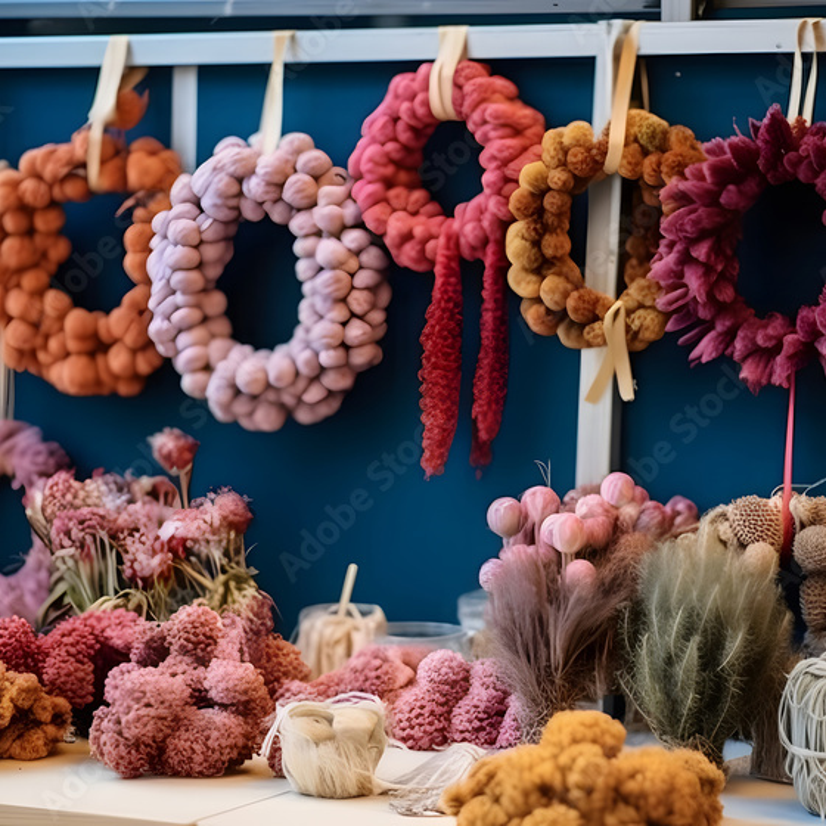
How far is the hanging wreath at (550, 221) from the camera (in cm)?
189.5
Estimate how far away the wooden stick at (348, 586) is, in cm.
205.7
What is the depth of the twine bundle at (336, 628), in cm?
202.7
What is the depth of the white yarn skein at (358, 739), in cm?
160.8
